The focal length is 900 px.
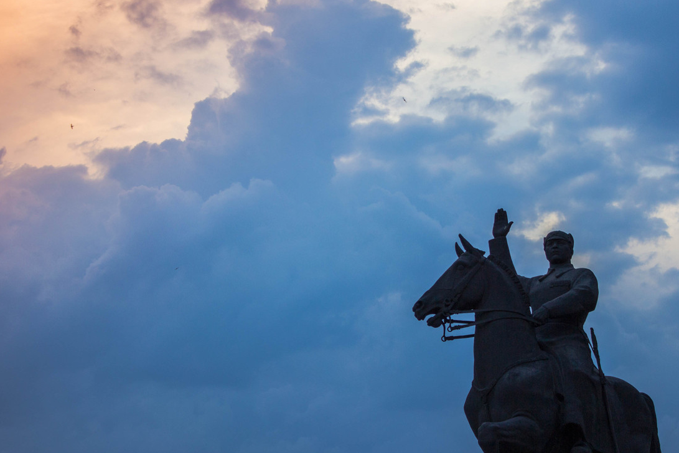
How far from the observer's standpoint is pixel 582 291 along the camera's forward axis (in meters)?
14.8

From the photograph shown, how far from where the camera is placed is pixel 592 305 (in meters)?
14.9

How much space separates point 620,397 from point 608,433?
786 millimetres

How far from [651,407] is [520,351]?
2999 millimetres

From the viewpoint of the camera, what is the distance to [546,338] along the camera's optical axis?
49.2 ft

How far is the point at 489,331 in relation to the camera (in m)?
14.3

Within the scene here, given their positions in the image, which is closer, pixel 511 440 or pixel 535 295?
pixel 511 440

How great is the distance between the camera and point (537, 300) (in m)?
15.5

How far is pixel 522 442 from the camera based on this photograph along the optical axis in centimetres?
1311

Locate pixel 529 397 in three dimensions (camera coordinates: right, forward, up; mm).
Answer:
(2854, 13490, -2563)

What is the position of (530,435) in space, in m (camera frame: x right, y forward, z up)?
(2.81, 13.17, -3.07)

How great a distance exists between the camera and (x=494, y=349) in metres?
14.1

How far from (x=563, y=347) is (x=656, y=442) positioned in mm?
2624

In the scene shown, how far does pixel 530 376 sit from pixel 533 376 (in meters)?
0.04

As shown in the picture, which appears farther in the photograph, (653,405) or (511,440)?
(653,405)

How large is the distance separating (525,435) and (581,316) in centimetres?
285

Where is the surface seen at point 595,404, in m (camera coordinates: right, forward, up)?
(4.04, 14.16, -2.81)

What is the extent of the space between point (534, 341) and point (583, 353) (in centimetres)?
97

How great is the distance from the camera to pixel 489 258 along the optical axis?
15.1m

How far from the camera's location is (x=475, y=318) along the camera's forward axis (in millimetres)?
14607
